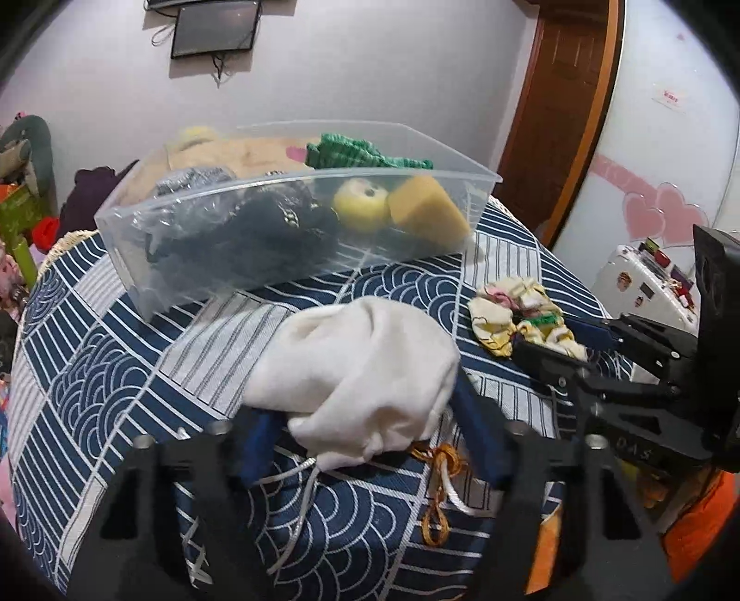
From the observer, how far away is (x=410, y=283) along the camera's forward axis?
7.36 inches

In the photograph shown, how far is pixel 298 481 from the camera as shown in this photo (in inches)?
3.83

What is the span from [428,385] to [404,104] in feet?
5.85

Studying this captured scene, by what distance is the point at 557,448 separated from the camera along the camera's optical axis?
65 mm

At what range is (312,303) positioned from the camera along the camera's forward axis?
0.16m

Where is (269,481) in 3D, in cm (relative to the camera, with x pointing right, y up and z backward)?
(-4.2, -7.6, -9.5)

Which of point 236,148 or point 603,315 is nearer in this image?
point 603,315

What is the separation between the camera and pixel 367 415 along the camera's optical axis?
8.4 centimetres

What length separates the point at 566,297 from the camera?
0.650 feet

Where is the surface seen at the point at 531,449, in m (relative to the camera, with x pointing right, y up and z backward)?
(0.046, -0.042, -0.063)

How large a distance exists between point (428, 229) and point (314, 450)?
0.506 feet

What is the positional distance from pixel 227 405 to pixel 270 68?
1.50 metres

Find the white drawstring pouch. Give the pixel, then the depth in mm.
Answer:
[366,365], 87 mm

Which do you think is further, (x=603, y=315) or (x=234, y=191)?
(x=603, y=315)

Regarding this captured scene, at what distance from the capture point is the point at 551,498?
0.10 meters

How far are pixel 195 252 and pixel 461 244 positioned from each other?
18.9 cm

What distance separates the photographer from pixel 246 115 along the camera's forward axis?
109.0 centimetres

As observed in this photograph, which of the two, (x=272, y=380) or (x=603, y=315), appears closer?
(x=272, y=380)
